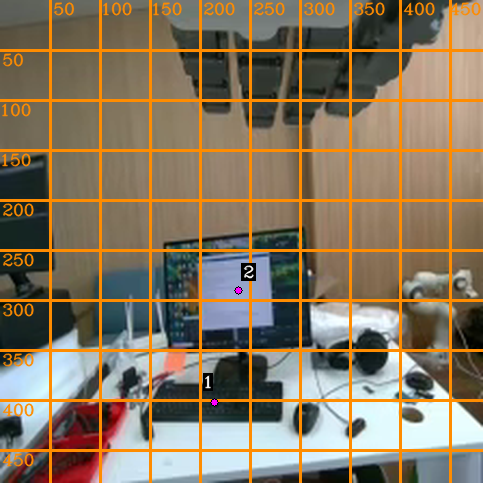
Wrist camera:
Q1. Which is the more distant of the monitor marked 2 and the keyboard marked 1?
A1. monitor

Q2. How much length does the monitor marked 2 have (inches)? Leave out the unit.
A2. 20.9

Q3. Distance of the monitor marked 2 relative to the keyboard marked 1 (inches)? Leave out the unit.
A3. 11.9

